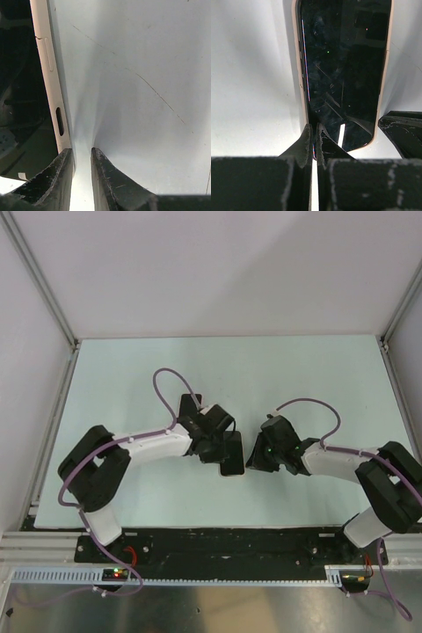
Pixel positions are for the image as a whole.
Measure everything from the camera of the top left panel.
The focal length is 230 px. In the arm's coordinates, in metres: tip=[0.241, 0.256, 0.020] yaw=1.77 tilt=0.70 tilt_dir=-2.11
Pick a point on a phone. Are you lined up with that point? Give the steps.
Phone: at (6, 72)
Where the gripper would land, going straight down: (87, 143)
Offset right in the picture ~ -0.054 m
Offset up in the picture ~ 0.045 m
Picture right, in the arm's axes = (cos(yaw), sin(yaw)) = (cos(1.77), sin(1.77)) = (-0.198, 0.980)
Picture up, in the arm's axes = (-sin(yaw), cos(yaw)) = (-0.980, -0.198)
Move = offset right * picture right + offset up * picture up = -0.054 * (-0.198, 0.980) + 0.045 * (-0.980, -0.198) = (-0.033, -0.062) m
Goal = tip + move = (0.241, 0.256) + (-0.033, -0.062) = (0.208, 0.194) m
Length of the move = sqrt((-0.033)**2 + (-0.062)**2) = 0.070 m
Lined up (within 0.02 m)? 0.070 >= 0.02, so no
